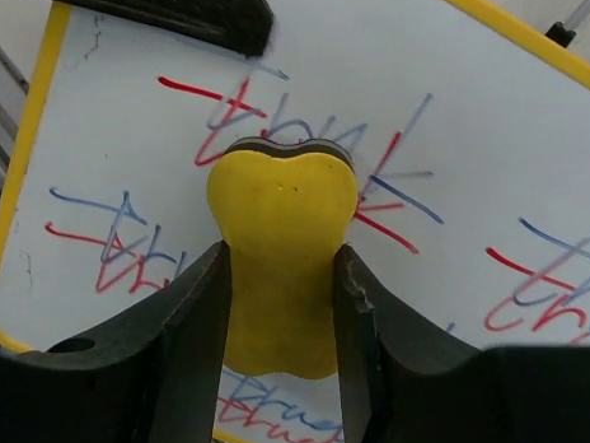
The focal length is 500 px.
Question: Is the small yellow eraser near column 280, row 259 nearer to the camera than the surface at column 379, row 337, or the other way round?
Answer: The surface at column 379, row 337

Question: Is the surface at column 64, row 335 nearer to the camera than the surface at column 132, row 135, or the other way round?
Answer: The surface at column 132, row 135

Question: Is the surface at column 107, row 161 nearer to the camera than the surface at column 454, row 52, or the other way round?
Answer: The surface at column 454, row 52

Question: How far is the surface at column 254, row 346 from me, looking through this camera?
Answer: Approx. 14.9 cm

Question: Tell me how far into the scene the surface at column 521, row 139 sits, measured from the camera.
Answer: Approx. 15.3 cm

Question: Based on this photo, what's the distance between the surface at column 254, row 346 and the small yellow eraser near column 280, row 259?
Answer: Approx. 3.1 cm

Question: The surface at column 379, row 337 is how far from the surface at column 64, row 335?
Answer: Approx. 17.3 cm

